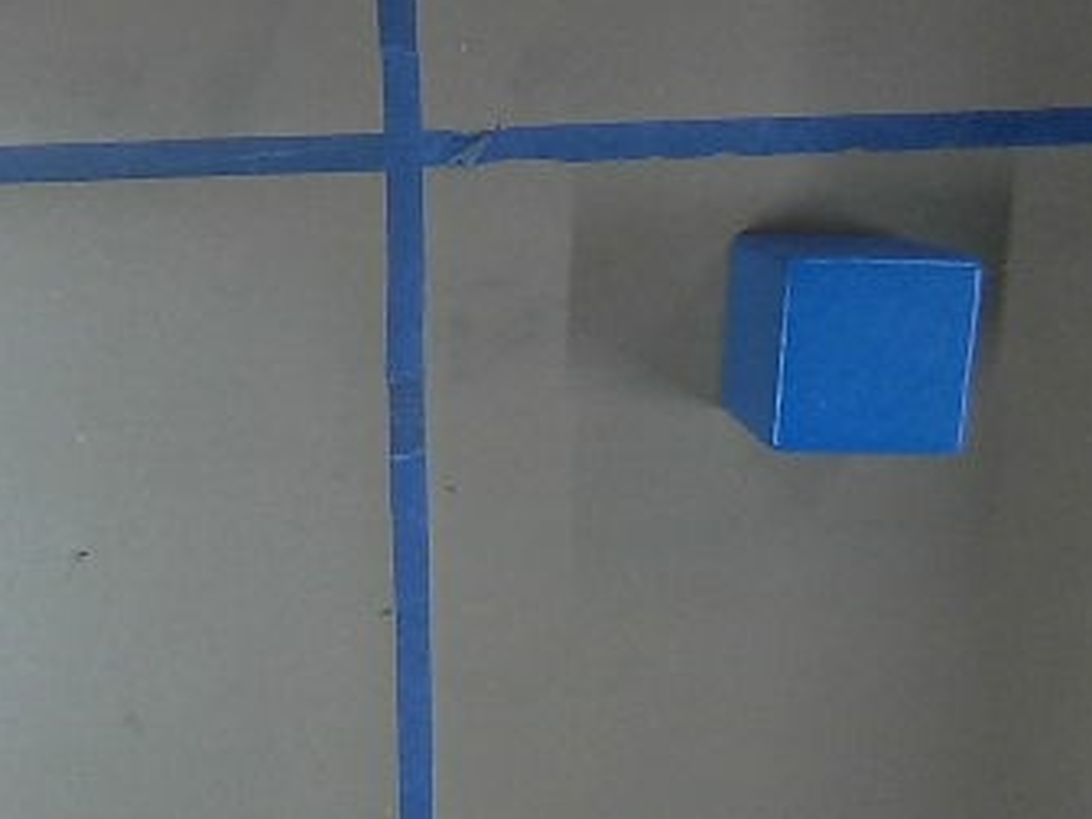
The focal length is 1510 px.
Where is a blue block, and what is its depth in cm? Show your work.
Pixel: (853, 329)
Edge pixels: (725, 337), (972, 350)
Apparent size = √((972 − 725)² + (350 − 337)²) = 247 px
True size ≈ 6.4 cm
Distance from the camera = focal length × true size / apparent size = 1510 × 6.4 / 247 = 39.1 cm
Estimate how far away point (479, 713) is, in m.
0.44
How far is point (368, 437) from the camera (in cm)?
42.2
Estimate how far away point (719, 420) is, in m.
0.42
